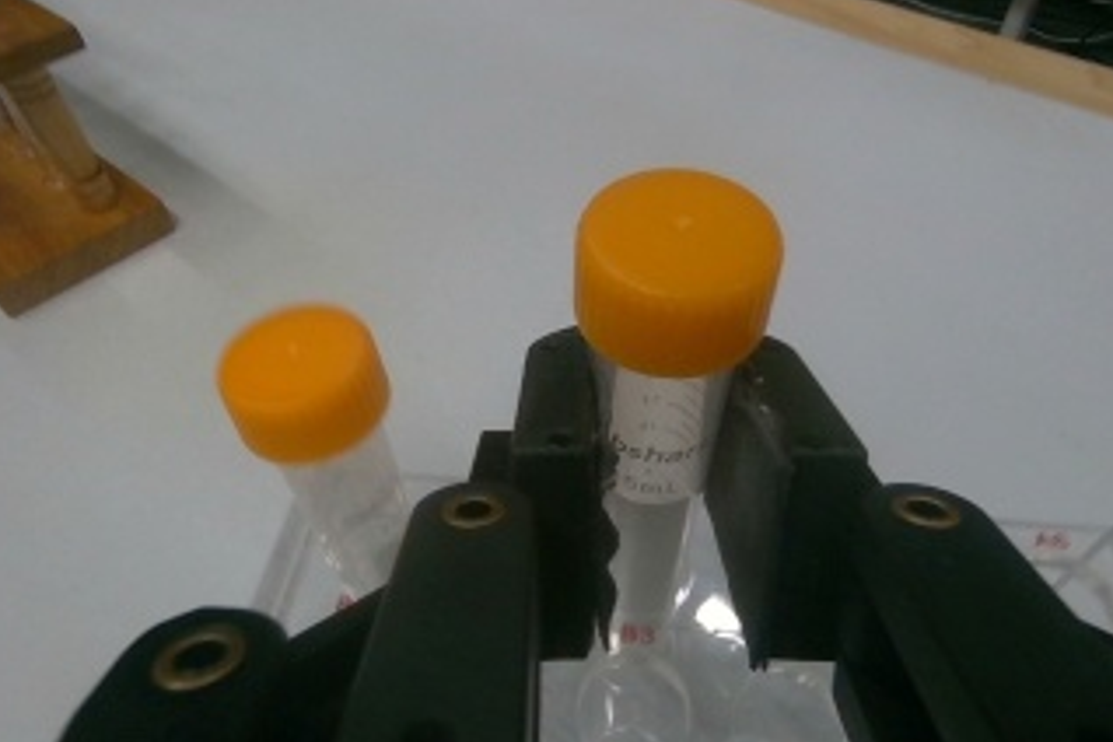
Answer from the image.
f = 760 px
Question: the orange cap at (677, 236) how wide
(Unit: centimetres) Leave out the unit.
Answer: 1.6

Question: If I'm looking through this camera, how far away is the orange-capped tube at (306, 383), in centimetres? Leave out the unit.
Answer: 9.7

Question: What distance separates the orange cap at (677, 236) from the camera, in centimetres? Leave out the unit.
Answer: 6.3

